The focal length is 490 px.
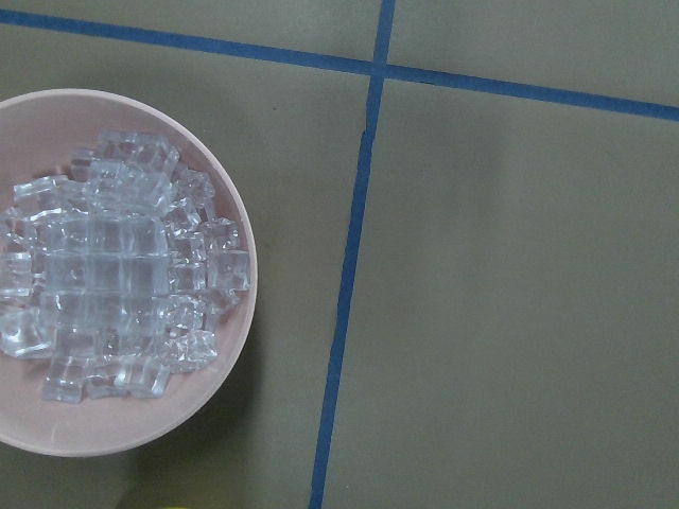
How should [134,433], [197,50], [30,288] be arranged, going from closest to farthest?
[134,433] → [30,288] → [197,50]

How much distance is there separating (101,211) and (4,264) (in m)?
0.073

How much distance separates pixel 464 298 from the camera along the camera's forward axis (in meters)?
0.367

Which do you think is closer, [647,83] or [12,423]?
[12,423]

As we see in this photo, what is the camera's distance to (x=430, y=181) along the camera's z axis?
364 millimetres

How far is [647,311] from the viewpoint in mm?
369

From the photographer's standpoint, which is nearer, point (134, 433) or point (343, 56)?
point (134, 433)

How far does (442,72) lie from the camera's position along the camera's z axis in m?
0.361

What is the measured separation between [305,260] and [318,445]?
14.1cm

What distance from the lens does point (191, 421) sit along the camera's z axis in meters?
0.368

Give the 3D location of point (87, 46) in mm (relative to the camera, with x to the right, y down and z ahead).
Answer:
(-185, -151, 358)

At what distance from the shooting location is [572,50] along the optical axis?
0.362 m

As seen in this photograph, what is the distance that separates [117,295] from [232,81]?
173mm

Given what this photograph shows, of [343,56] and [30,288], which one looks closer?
[30,288]

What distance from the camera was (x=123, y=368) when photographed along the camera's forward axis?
0.310m

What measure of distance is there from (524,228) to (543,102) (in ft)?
0.309

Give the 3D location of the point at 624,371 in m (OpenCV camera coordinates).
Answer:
(0.214, 0.090, 0.370)

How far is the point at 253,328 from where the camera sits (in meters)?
0.366

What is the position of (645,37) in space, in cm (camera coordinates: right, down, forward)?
(22.6, -16.0, 36.2)

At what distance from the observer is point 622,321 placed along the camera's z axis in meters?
0.369

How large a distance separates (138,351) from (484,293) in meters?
0.244

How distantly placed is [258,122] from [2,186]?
0.170m

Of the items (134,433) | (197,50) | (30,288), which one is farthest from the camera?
(197,50)
